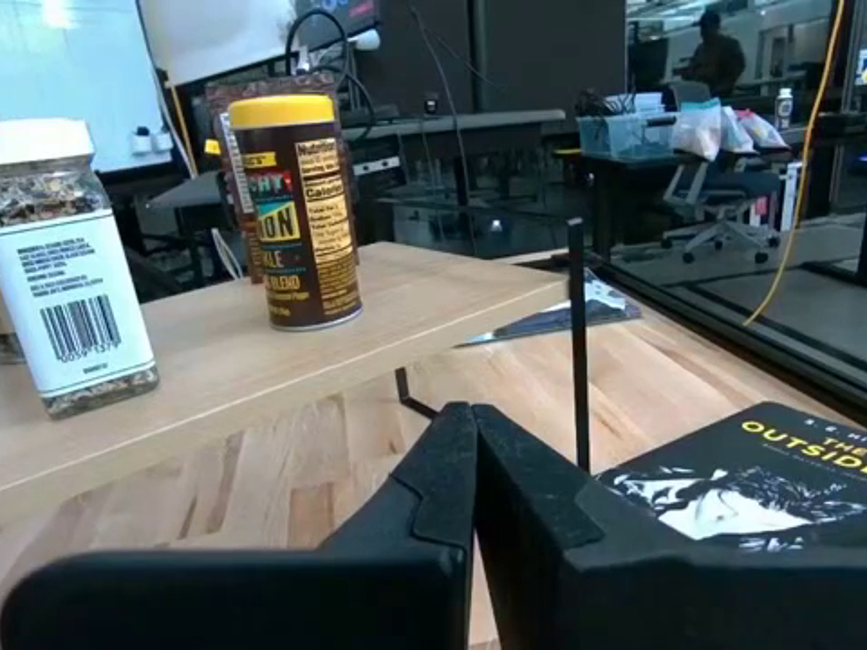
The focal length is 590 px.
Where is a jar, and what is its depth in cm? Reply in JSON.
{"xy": [47, 224], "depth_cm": 21.6}
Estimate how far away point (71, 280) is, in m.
0.222
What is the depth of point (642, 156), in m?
2.335
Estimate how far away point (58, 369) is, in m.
0.225
